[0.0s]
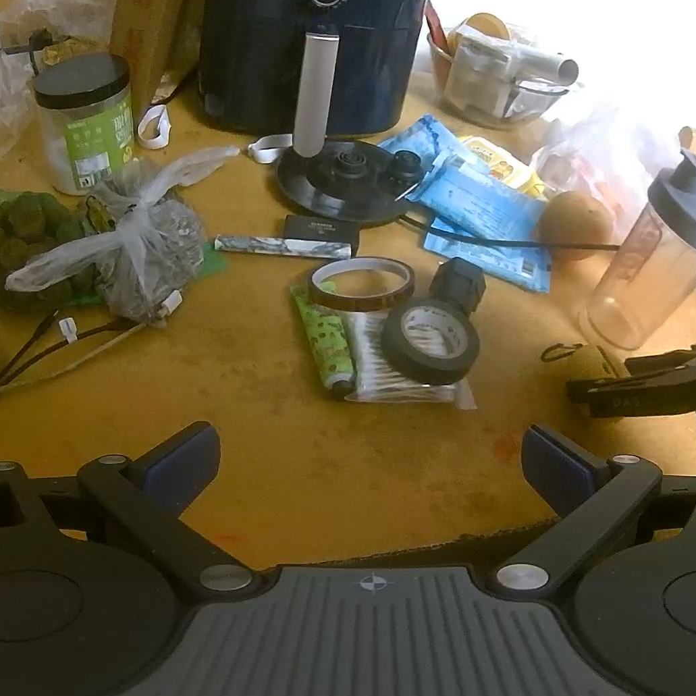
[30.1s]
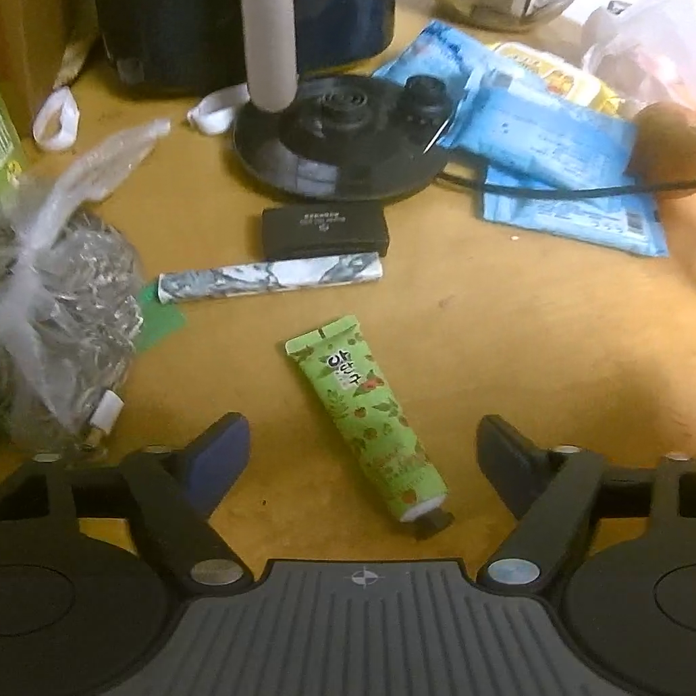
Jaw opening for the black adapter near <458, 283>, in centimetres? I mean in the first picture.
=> 3.6
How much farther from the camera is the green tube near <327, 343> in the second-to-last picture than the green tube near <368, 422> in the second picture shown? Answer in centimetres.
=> 12.4
